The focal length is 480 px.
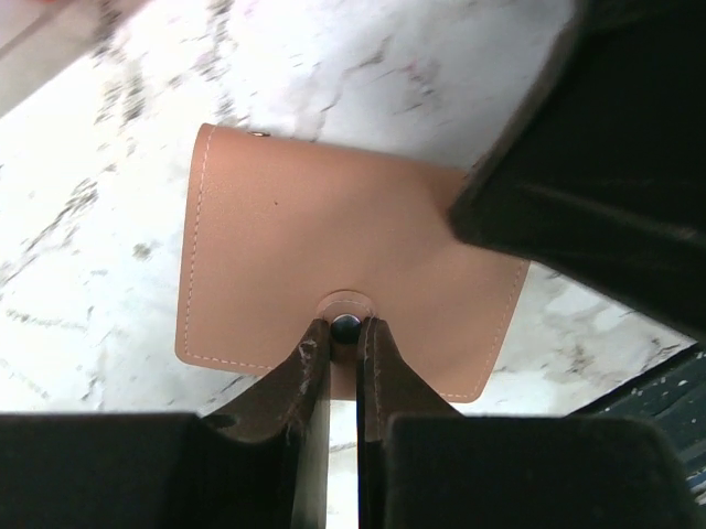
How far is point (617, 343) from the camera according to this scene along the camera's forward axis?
183 mm

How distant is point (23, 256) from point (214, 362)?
7.0 cm

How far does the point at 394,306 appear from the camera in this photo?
6.00 inches

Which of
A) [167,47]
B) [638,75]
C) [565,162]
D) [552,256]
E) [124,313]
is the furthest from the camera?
[124,313]

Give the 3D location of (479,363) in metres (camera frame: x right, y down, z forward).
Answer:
(0.043, 0.034, 0.161)

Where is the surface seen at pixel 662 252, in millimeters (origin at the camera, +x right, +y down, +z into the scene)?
(59, -2, 88)

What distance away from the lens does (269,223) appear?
0.145 metres

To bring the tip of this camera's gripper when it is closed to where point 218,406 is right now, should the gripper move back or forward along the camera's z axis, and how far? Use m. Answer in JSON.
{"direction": "forward", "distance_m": 0.030}

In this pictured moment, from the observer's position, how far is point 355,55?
0.145 m

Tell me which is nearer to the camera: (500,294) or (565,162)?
(565,162)

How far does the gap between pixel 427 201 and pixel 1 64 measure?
0.128 metres

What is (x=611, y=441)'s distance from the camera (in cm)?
3.2

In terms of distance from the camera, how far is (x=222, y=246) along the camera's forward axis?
146 mm

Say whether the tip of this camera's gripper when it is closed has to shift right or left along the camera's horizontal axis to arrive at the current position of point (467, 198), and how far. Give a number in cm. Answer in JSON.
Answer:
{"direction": "right", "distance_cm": 3.1}

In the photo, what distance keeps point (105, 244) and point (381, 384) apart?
112mm

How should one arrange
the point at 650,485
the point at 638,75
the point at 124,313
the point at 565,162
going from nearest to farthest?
the point at 650,485, the point at 638,75, the point at 565,162, the point at 124,313

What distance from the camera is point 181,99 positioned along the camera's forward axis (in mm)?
146

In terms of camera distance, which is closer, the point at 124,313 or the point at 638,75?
the point at 638,75

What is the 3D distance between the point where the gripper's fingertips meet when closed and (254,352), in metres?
0.032

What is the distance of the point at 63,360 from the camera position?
0.556 ft

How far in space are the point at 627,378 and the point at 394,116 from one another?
0.461 feet

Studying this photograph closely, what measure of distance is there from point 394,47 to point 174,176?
7.9 cm

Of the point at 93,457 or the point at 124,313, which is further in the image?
the point at 124,313

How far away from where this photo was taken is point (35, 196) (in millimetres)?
152

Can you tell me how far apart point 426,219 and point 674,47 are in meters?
0.086

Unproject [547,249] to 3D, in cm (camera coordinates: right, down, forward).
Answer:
(4.8, -0.4, 11.5)

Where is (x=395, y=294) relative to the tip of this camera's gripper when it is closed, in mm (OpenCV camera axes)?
(14, -11, 2)
